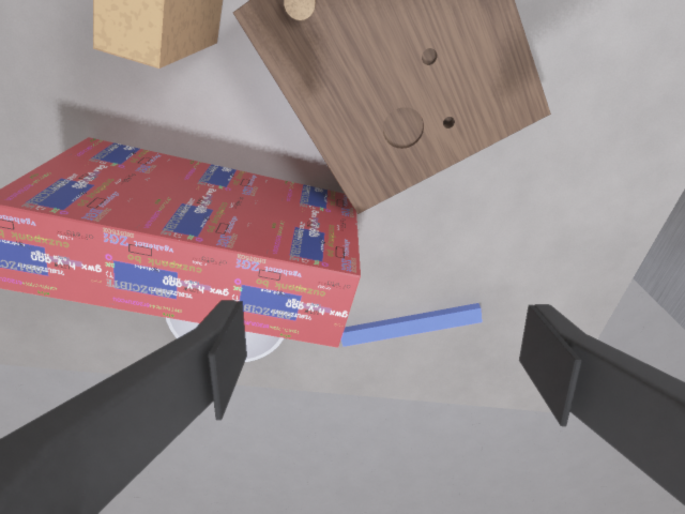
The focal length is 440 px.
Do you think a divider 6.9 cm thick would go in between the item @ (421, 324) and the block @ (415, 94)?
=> yes
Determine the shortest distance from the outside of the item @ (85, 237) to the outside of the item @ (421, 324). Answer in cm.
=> 7.4
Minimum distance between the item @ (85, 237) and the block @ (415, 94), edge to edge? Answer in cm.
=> 0.6
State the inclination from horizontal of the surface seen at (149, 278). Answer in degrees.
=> 0
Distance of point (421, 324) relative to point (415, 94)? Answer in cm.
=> 20.4
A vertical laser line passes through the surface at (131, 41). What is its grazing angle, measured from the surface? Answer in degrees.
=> 90
